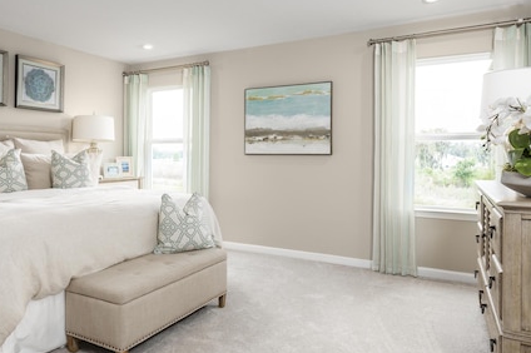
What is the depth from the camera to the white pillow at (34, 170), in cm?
373.4
